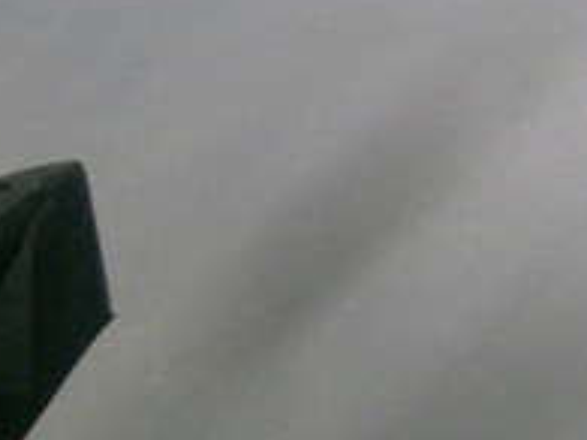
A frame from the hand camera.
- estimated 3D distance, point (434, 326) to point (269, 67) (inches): 3.2
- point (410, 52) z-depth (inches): 6.5
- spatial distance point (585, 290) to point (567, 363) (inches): 0.9
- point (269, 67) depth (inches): 6.6
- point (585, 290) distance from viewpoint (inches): 6.8
